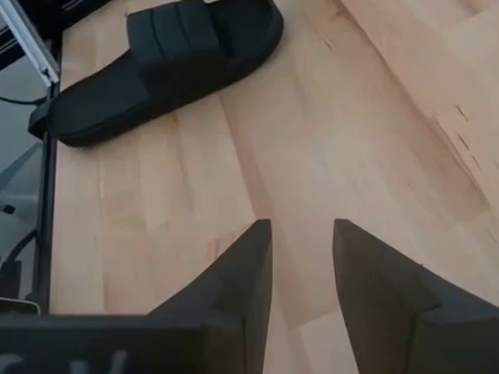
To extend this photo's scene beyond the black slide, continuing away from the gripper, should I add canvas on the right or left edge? left
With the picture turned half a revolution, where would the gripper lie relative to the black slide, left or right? left
